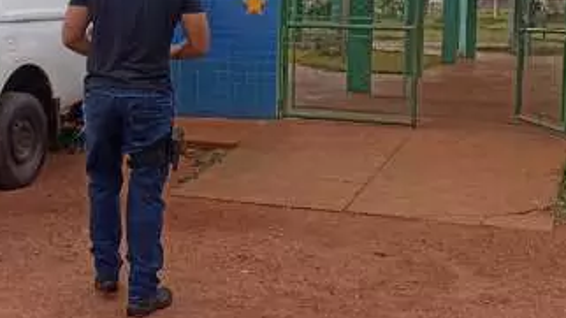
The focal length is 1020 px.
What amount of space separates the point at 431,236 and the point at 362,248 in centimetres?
57

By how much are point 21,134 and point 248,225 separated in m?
1.99

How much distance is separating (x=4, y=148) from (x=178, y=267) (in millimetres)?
2189

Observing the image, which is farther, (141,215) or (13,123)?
(13,123)

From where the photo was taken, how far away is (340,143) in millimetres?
9386

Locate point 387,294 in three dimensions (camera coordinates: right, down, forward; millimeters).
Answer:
(535, 695, 5402)

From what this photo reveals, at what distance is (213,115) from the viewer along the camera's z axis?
10627mm

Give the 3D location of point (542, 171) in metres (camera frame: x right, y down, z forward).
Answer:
(2.06, 0.09, 8.37)

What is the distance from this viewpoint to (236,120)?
10.5 meters

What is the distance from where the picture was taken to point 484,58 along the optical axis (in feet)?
72.9

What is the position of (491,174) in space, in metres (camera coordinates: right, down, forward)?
(1.64, 0.12, 8.25)

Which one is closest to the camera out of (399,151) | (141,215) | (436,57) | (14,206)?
(141,215)

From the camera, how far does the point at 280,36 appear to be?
407 inches

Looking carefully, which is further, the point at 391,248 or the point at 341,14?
the point at 341,14

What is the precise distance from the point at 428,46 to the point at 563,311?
52.0 feet

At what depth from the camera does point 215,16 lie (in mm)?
10414

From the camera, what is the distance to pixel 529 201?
24.4 ft

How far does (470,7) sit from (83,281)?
17242 mm

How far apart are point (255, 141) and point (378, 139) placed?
3.76ft

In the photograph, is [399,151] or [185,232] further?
[399,151]

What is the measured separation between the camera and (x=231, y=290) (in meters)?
5.35

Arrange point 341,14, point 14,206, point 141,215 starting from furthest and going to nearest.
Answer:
point 341,14 > point 14,206 > point 141,215

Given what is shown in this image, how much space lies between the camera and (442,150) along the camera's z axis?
30.0 feet
